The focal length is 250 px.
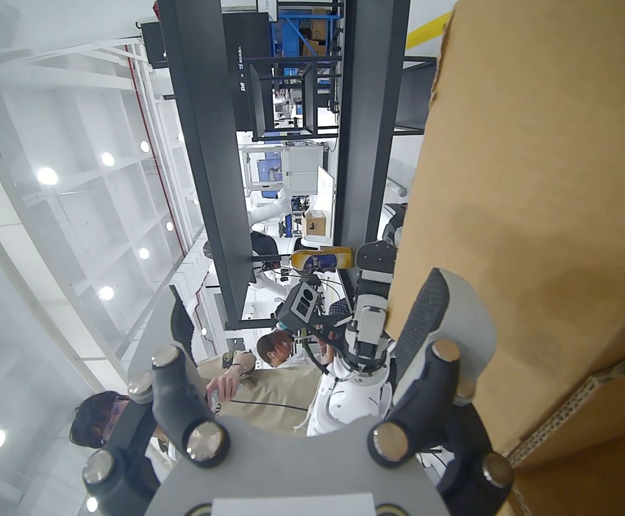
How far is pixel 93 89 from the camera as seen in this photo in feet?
12.176

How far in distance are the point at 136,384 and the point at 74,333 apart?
4.709 m

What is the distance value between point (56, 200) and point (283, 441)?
4877 millimetres

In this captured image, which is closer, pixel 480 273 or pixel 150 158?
pixel 480 273

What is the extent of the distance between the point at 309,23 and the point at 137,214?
166.42 inches

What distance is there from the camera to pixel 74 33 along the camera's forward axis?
2608 mm

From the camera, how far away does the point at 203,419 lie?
0.063 metres

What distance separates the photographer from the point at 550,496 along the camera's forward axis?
12.0 cm

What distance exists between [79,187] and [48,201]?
0.531 meters

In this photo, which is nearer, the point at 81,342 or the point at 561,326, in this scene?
the point at 561,326

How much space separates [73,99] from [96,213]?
175.3cm

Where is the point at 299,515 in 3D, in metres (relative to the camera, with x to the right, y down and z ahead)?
(-0.003, 0.048, 0.044)

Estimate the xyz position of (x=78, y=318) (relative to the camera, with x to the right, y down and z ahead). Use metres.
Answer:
(-3.210, 0.842, 3.204)

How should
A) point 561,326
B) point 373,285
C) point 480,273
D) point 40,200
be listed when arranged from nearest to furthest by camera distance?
point 561,326 < point 480,273 < point 373,285 < point 40,200

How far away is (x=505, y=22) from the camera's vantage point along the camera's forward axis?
0.399 ft

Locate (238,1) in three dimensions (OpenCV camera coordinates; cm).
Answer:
(-85.3, -291.5, 261.7)

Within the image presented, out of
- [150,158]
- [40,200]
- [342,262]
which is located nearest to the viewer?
[342,262]

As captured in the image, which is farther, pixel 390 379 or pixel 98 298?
pixel 98 298

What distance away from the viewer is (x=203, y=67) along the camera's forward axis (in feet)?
1.455

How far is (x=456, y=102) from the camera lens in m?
0.154

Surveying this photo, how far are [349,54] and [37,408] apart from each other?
17.389 ft

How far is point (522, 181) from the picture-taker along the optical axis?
11.8 cm

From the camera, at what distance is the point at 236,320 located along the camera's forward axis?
621mm
